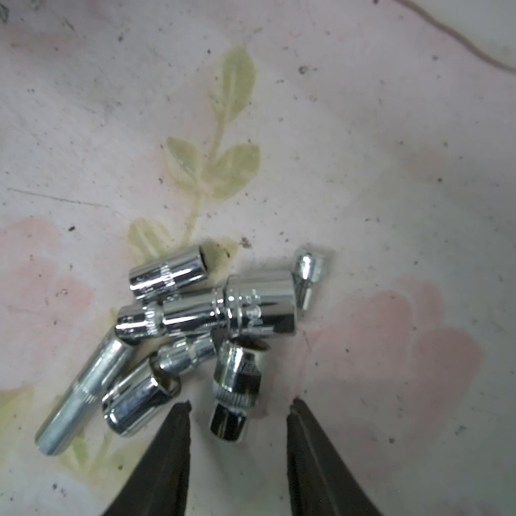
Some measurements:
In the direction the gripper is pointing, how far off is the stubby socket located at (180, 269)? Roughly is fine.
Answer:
~0.02 m.
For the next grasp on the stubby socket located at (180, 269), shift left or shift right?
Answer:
Left.
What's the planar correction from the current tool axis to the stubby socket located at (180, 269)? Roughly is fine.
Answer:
0.02 m left, then 0.04 m up.
